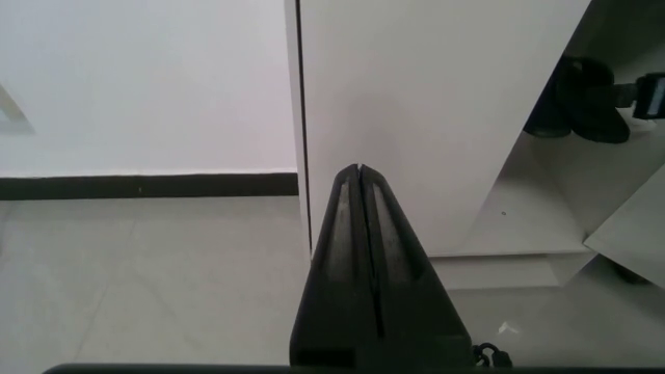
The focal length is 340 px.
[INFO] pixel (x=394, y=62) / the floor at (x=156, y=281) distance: 503 mm
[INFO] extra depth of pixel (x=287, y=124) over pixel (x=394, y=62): 295 mm
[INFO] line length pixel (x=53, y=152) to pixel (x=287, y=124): 402 mm
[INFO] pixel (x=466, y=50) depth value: 241 mm
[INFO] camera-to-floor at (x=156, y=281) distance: 541 mm
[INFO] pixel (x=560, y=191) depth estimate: 515 mm
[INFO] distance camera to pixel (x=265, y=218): 613 mm
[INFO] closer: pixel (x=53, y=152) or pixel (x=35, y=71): pixel (x=35, y=71)
